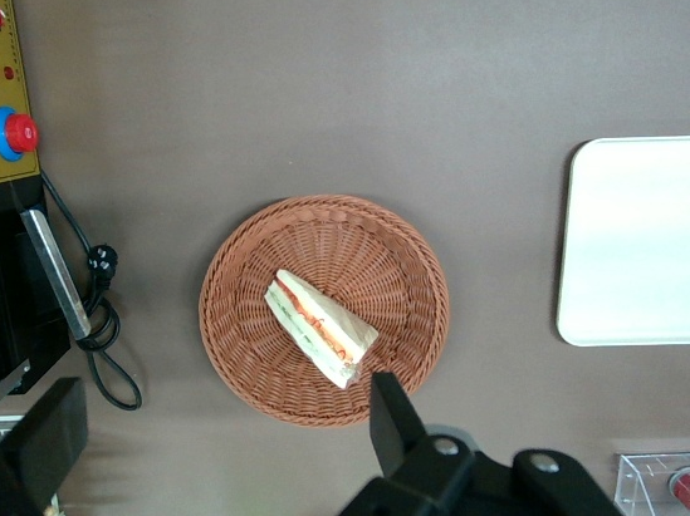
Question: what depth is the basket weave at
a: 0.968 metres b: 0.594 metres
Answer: b: 0.594 metres

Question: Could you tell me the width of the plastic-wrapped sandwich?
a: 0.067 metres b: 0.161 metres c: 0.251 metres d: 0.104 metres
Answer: a: 0.067 metres

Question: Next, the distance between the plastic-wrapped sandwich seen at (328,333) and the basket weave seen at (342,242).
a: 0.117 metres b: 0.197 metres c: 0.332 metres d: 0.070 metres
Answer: a: 0.117 metres

